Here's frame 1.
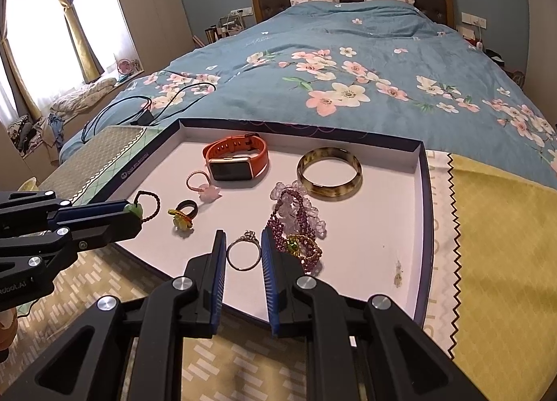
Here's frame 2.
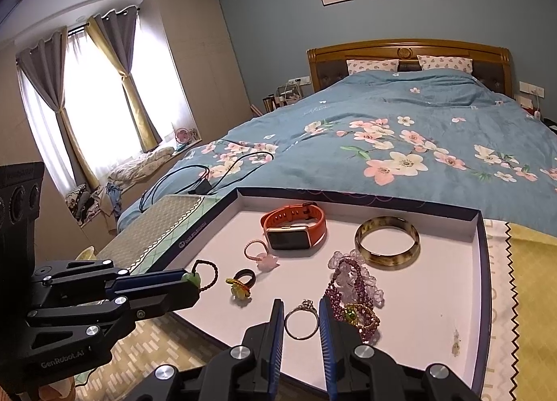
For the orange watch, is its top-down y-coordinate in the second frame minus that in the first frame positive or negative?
Positive
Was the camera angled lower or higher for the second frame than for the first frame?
Higher
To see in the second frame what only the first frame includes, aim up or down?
Down
